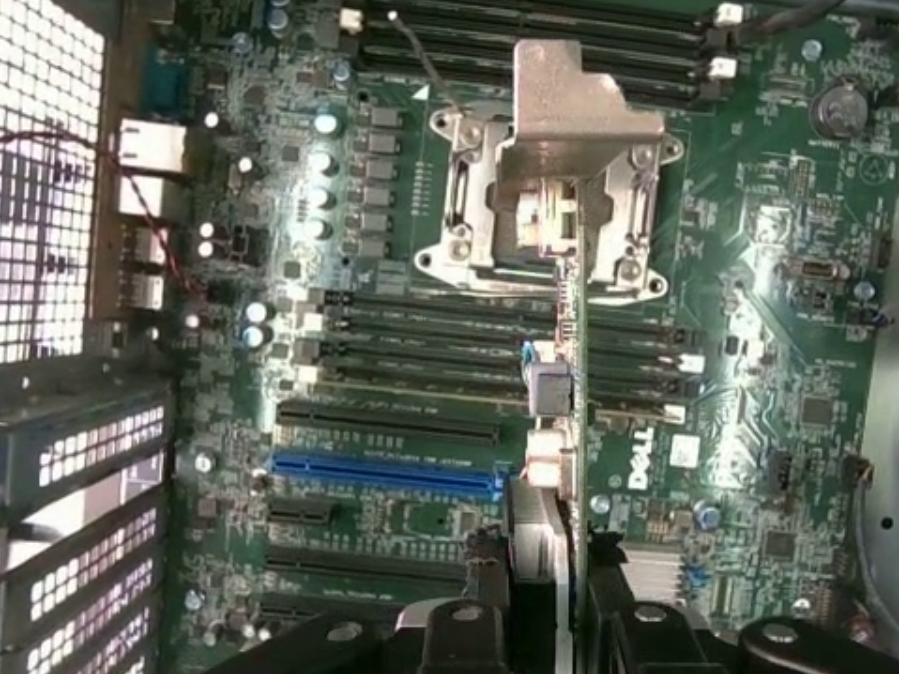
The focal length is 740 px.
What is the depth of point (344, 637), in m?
0.104
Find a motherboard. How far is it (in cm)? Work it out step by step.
Pixel: (374, 325)
Endpoints: (179, 309), (870, 375)
Size in the image = √((870 - 179)² + (375 - 309)²) = 694 px
Real size ≈ 28.6 cm
Distance = focal length · real size / size in the image = 740 · 28.6 / 694 = 30.5 cm
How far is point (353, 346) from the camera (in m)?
0.295
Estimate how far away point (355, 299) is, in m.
0.294
